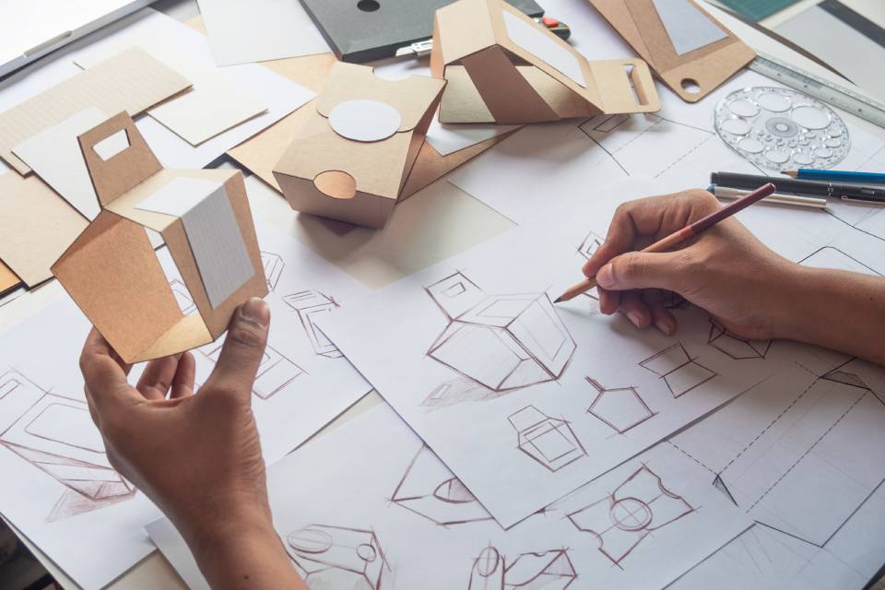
Prompt: Order the cardboard model seen at x=134, y=264 and the clear plastic circle template seen at x=782, y=129 by distance to the camera: which is closest?
Response: The cardboard model

Prompt: I'd like to know the width of the sketch paper seen at x=537, y=364.
Response: Roughly 196 millimeters

Prompt: How far should the jaws open to grab the cardboard model seen at x=134, y=264?
Response: Roughly 113 millimeters

Prompt: ok so the sketch paper seen at x=537, y=364 or the clear plastic circle template seen at x=782, y=129, which is the big one
Response: The sketch paper

Prompt: If I'm looking through this camera, how far away is the sketch paper seen at x=537, y=364?
Response: Roughly 638 millimeters

